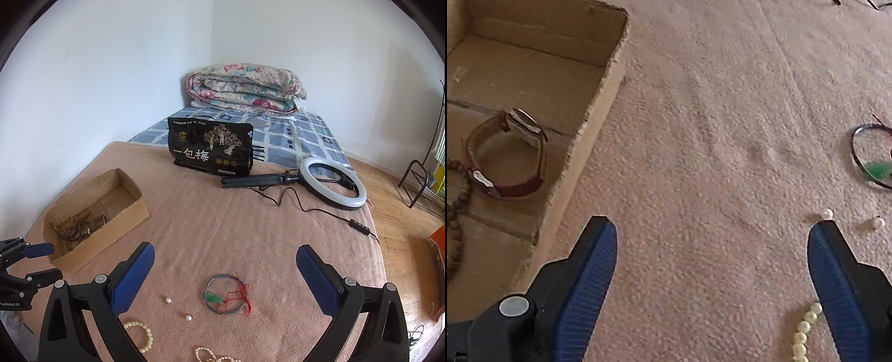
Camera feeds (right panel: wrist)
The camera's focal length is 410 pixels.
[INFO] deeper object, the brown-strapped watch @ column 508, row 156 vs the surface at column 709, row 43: the surface at column 709, row 43
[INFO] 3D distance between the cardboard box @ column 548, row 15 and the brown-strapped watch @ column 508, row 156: 12.2 centimeters
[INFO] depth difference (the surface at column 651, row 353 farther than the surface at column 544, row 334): 14.3 centimeters
